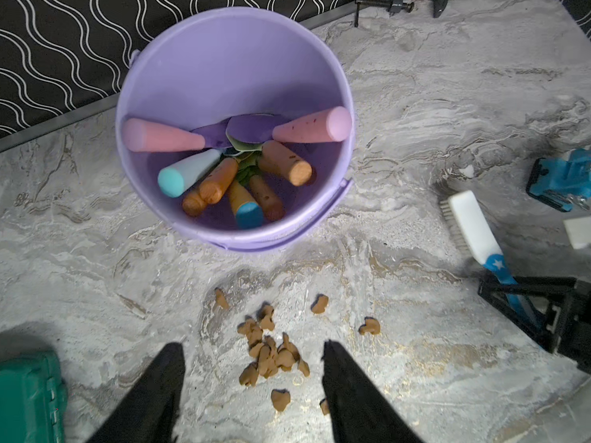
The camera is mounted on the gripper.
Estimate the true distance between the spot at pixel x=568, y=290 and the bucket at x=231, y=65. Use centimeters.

41.5

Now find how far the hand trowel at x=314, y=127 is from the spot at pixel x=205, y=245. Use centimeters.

23.4

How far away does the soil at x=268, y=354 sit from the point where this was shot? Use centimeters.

35.1

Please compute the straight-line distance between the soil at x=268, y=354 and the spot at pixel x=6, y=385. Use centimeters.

30.4

